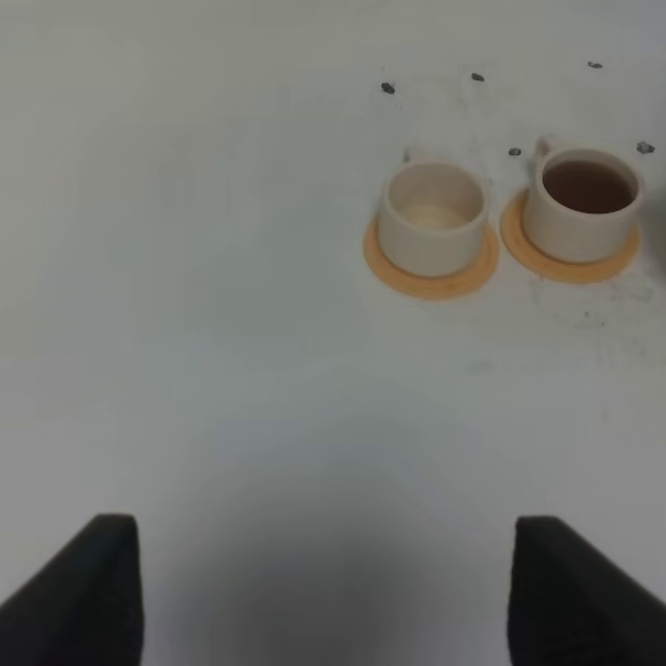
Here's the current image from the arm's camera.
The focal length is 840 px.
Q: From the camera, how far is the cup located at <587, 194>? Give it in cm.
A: 45.3 centimeters
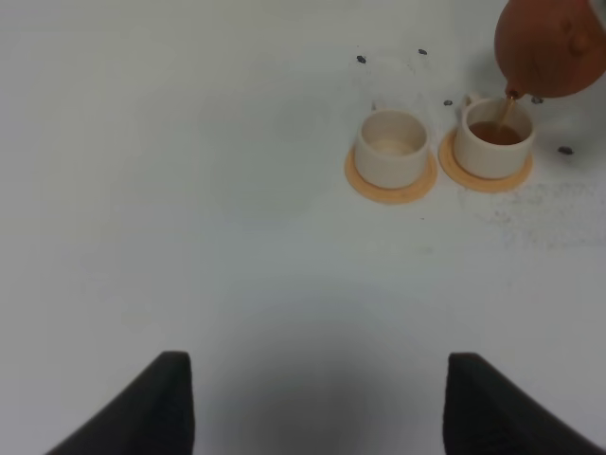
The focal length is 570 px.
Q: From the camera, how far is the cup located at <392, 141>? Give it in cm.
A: 46.1 centimeters
